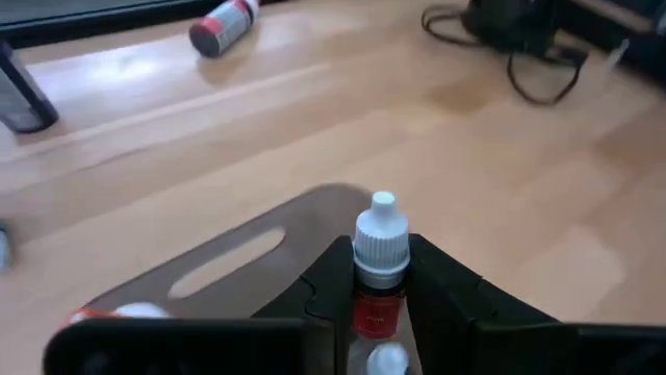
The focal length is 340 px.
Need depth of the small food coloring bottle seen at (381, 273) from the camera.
3.4 in
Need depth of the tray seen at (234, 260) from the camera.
8.7 in
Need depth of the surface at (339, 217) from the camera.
10.0 in
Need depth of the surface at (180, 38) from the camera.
14.1 in
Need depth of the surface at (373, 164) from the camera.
11.4 in
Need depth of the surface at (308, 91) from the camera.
13.2 in
